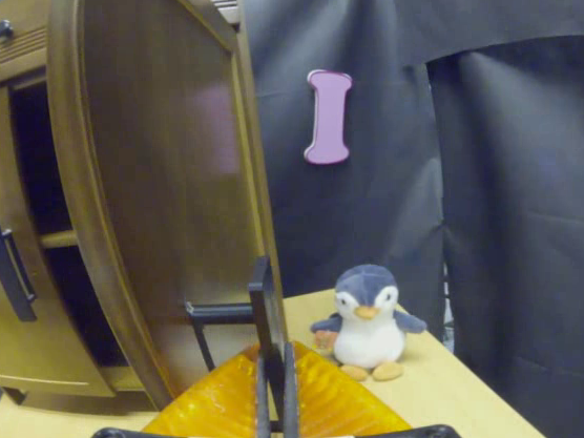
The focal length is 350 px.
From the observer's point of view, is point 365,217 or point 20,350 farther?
point 365,217

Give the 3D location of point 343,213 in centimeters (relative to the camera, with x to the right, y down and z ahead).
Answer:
(16.8, -1.9, 107.3)

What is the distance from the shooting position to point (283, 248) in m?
1.061

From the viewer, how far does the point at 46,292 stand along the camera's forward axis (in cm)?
33.9

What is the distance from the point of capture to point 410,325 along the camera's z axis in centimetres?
52.4

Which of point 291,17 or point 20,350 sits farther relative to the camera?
point 291,17

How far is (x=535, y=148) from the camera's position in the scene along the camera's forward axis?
54.0 cm

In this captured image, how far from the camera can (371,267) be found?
20.53 inches

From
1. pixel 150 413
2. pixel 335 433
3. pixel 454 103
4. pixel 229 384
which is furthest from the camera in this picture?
pixel 454 103

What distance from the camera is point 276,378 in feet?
0.402

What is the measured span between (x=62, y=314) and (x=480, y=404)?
0.630 metres

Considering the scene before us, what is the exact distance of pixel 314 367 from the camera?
0.119m

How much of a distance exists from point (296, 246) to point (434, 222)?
1.569ft

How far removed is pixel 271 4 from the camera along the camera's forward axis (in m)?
0.805

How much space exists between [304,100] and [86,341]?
862mm

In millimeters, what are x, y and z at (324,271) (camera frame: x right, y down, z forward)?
(110, 202, 1123)

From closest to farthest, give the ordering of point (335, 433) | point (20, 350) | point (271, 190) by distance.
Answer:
point (335, 433)
point (20, 350)
point (271, 190)

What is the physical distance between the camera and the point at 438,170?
3.381ft

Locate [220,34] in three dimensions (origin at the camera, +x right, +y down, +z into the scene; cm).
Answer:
(-6.0, -18.2, 24.7)

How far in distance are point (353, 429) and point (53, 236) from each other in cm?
41.2

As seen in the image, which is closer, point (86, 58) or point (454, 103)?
point (86, 58)

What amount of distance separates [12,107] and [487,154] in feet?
2.922

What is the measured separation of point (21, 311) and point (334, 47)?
1.033 metres
